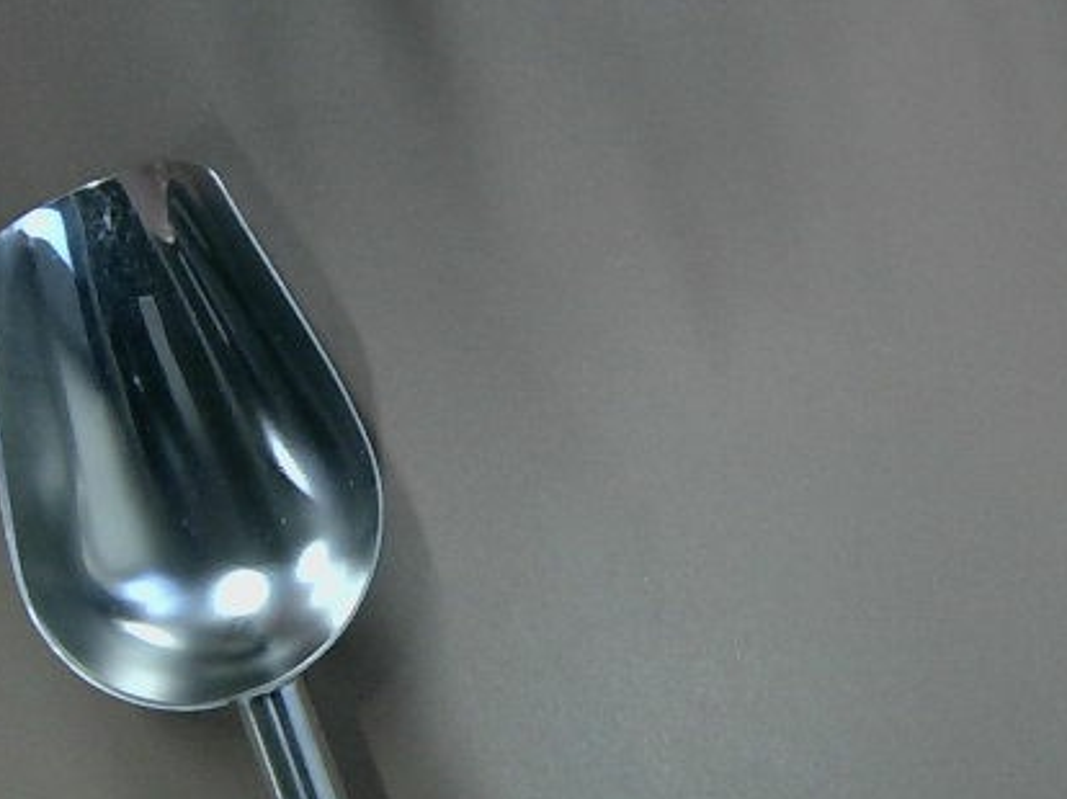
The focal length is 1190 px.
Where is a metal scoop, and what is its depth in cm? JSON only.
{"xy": [186, 478], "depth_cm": 32.0}
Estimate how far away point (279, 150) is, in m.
0.34
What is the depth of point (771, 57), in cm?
33.9
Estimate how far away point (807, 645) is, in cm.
36.0
